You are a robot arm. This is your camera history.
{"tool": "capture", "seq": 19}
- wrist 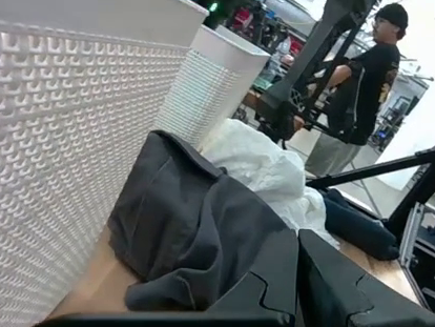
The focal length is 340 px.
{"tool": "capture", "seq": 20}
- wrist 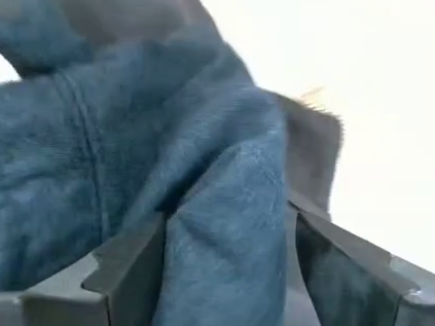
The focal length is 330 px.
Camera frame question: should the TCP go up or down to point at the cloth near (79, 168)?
Up.
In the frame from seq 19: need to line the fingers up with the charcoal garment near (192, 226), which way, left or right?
Left.
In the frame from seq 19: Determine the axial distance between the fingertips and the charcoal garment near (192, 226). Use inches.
Roughly 7 in.
